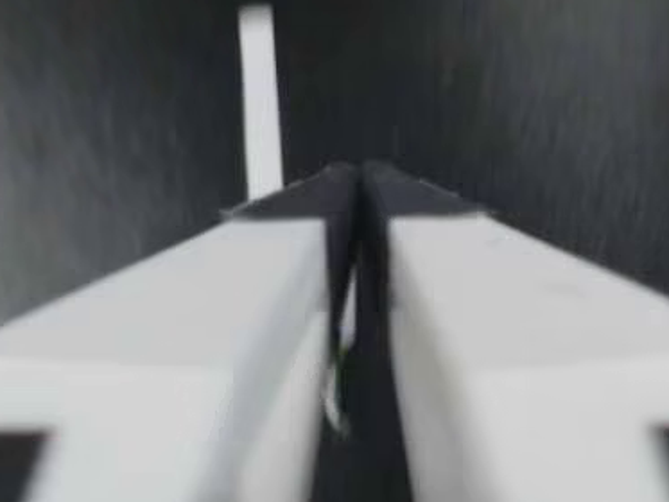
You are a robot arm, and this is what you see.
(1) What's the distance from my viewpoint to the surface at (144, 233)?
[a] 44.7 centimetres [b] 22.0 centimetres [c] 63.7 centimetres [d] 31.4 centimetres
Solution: [d] 31.4 centimetres
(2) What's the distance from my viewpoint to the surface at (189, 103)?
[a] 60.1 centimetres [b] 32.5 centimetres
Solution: [b] 32.5 centimetres
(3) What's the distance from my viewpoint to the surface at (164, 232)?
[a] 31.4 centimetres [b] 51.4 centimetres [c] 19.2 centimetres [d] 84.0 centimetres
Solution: [a] 31.4 centimetres
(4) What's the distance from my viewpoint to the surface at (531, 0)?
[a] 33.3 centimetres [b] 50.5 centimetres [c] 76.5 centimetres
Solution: [a] 33.3 centimetres
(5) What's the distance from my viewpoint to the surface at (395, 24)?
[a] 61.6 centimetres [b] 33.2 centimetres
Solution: [b] 33.2 centimetres
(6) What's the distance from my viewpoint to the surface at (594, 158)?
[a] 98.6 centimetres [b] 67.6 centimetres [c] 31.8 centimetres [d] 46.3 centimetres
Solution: [c] 31.8 centimetres
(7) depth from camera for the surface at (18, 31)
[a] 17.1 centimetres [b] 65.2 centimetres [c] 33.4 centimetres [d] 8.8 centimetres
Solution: [c] 33.4 centimetres
